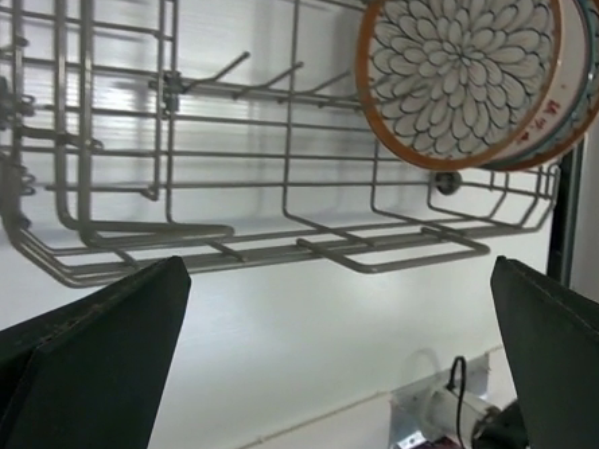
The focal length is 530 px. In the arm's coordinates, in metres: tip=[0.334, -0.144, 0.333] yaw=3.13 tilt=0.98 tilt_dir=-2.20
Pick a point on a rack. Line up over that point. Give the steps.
Rack: at (127, 45)
Where the gripper would land: (67, 190)
Error right in the image ≈ 0.045 m
Error up in the image ≈ 0.107 m
Image right, in the arm's axes = (cos(yaw), sin(yaw)) = (cos(3.13), sin(3.13)) = (-1.000, 0.012)
Image up, in the arm's axes = (-sin(yaw), cos(yaw)) = (-0.012, -1.000)
Move = error right × image right + error up × image up = 0.045 × (-1.000, 0.012) + 0.107 × (-0.012, -1.000) = (-0.046, -0.106) m
Goal = tip + move = (0.334, -0.144) + (-0.046, -0.106) = (0.288, -0.250) m
Length of the move = √((-0.046)² + (-0.106)²) = 0.116 m
Lined up before moving (within 0.02 m)? 0.116 ≥ 0.02, so no
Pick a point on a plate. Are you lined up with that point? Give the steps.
Plate: at (458, 54)
Where the gripper would land: (67, 190)
Error right in the image ≈ 0.316 m
Error up in the image ≈ 0.115 m
Image right, in the arm's axes = (cos(yaw), sin(yaw)) = (cos(3.13), sin(3.13)) = (-1.000, 0.012)
Image up, in the arm's axes = (-sin(yaw), cos(yaw)) = (-0.012, -1.000)
Move = error right × image right + error up × image up = 0.316 × (-1.000, 0.012) + 0.115 × (-0.012, -1.000) = (-0.317, -0.111) m
Goal = tip + move = (0.334, -0.144) + (-0.317, -0.111) = (0.017, -0.255) m
Length of the move = √((-0.317)² + (-0.111)²) = 0.336 m
Lined up (within 0.02 m)? 0.336 ≥ 0.02, so no
